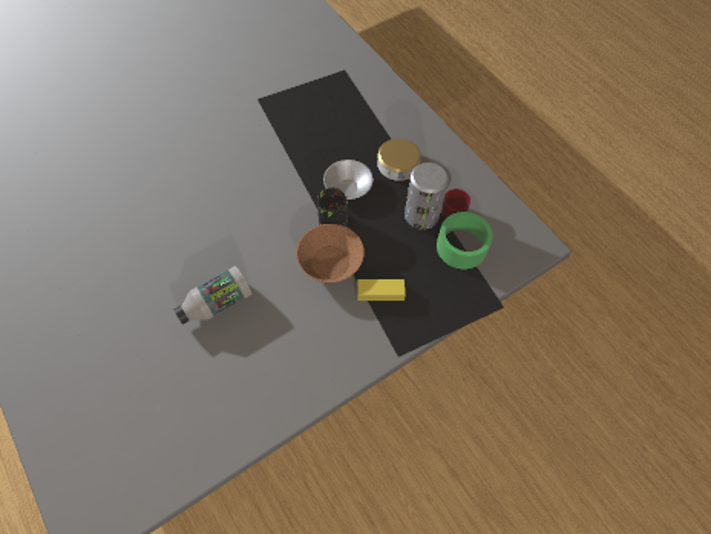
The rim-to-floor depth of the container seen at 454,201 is 4 cm.
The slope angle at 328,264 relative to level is 0 deg.
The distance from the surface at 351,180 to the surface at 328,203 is 9 cm.
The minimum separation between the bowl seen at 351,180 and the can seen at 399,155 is 3 cm.
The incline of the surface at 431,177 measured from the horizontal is 0 deg.
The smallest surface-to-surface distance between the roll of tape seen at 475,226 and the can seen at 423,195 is 2 cm.
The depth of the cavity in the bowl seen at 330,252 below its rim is 4 cm.
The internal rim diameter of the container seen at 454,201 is 5 cm.
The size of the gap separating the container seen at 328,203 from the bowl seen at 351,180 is 1 cm.
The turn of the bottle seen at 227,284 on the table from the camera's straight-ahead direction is 55 deg.
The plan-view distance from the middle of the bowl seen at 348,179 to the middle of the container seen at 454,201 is 21 cm.
